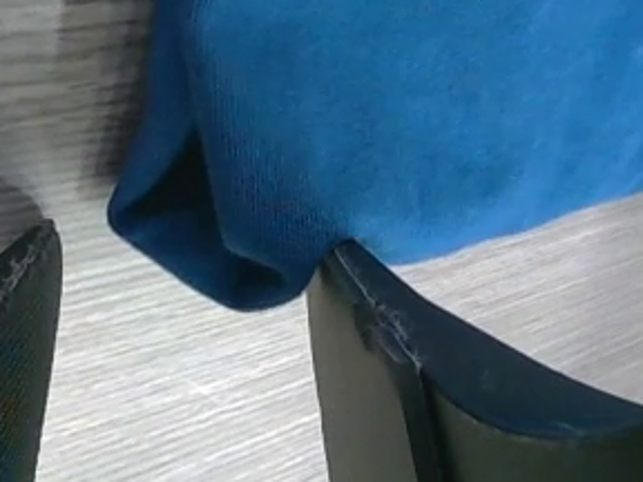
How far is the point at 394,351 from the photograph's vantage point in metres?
0.093

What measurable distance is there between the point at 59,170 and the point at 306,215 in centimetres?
4.4

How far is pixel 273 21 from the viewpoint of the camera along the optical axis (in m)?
0.137

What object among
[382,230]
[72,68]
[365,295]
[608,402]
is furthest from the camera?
[382,230]

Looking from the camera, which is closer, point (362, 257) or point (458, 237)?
point (362, 257)

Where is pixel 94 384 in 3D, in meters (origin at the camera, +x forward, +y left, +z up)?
(0.176, 0.046, -0.029)

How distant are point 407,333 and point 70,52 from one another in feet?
0.227

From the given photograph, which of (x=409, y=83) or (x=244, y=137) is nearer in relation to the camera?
(x=244, y=137)

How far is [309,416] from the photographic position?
0.782 ft

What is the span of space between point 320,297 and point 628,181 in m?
0.151

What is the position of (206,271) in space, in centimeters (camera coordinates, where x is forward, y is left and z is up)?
(15.1, 2.0, -0.5)

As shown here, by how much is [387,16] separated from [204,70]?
4.0 centimetres

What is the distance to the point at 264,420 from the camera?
0.225 meters

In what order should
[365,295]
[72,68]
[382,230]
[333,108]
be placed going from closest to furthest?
[365,295], [72,68], [333,108], [382,230]

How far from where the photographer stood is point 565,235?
281 mm

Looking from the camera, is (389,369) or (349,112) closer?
(389,369)

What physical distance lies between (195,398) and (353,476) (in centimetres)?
9.3

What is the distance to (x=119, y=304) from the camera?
168mm

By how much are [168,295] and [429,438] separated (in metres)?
0.105

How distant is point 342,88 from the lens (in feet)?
0.509

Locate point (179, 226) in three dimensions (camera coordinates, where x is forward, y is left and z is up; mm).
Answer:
(150, 24, 3)

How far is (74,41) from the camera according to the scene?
12.9 centimetres

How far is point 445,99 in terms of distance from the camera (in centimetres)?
17.8
